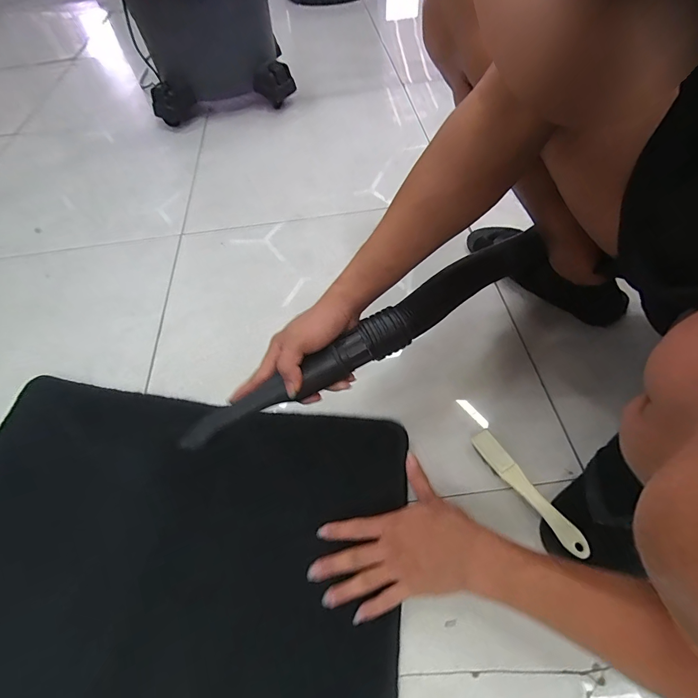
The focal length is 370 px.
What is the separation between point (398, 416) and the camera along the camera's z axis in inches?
20.77

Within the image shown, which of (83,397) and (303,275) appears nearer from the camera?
(83,397)

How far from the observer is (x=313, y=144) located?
1038mm

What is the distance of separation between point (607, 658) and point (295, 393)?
32.8 cm

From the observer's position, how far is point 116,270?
0.738m

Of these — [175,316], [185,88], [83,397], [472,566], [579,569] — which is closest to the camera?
[579,569]

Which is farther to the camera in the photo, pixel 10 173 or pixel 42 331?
pixel 10 173

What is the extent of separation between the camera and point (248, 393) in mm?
429

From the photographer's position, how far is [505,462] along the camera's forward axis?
0.461m

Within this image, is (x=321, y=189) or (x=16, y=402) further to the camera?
(x=321, y=189)

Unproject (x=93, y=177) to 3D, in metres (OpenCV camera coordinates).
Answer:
(-0.726, -0.488, 1.056)

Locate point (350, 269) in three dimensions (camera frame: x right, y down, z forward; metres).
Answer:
(0.002, -0.089, 0.413)

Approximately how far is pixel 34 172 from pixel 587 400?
1388 mm

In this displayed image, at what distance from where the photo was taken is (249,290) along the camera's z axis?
2.281 feet

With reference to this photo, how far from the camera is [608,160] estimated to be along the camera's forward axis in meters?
0.402

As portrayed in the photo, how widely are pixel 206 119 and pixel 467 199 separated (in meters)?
1.041

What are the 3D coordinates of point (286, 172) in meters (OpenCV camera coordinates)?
(-0.162, -0.455, 0.959)

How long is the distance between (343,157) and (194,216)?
0.436 m

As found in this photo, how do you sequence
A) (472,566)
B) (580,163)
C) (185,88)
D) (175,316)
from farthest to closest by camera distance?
(185,88)
(175,316)
(580,163)
(472,566)

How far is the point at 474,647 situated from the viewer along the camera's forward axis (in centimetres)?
38.4

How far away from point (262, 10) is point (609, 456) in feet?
4.050

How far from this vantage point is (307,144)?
103.5 cm

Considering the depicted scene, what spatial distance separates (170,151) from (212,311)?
689mm
